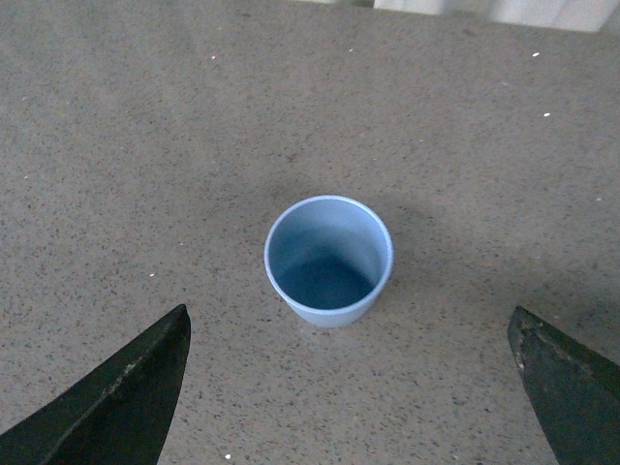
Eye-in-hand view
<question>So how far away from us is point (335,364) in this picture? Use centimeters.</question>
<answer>Point (335,364) sits about 30.0cm away.</answer>
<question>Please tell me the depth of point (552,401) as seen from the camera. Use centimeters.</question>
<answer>Looks like 8.4cm.</answer>
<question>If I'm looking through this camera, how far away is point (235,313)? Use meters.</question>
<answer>Maybe 0.325m.</answer>
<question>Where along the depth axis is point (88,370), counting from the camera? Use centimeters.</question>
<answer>The depth is 30.9cm.</answer>
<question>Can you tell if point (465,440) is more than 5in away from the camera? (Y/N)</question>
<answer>Y</answer>
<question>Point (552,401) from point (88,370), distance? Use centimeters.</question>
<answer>roughly 33.0cm</answer>
